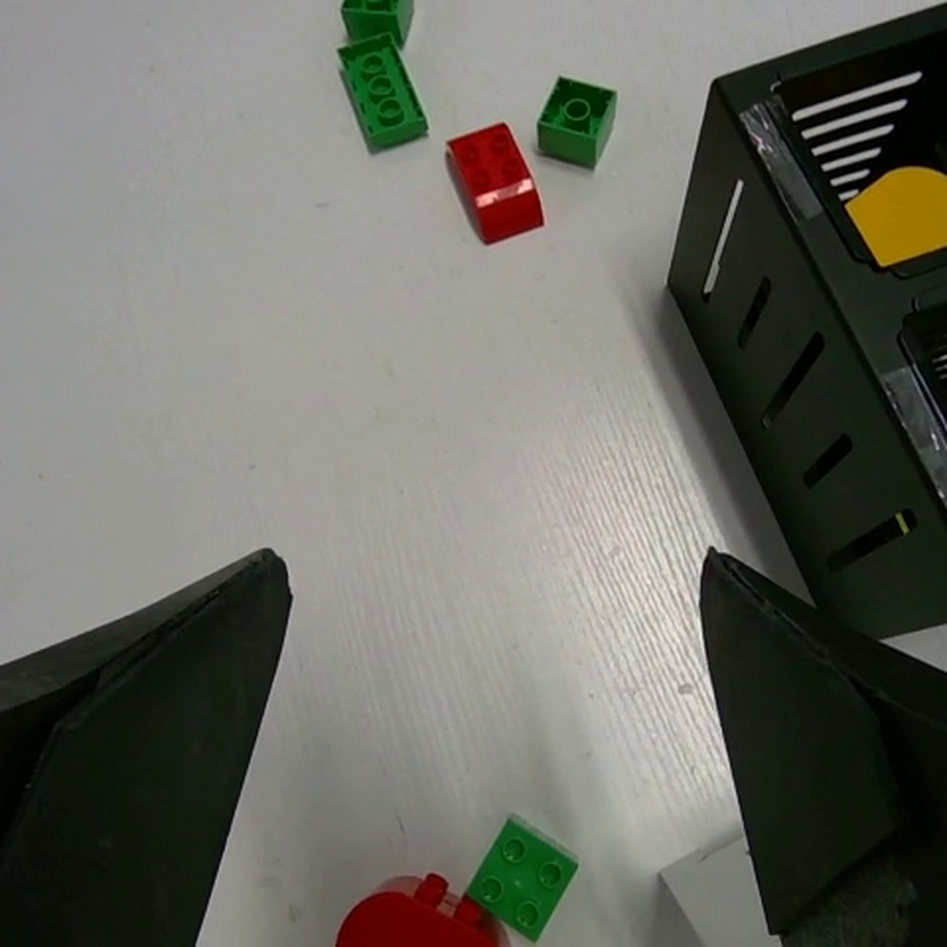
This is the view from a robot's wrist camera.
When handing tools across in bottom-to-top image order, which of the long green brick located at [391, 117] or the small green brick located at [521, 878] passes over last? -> The long green brick.
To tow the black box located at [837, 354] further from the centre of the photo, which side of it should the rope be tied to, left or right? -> Right.
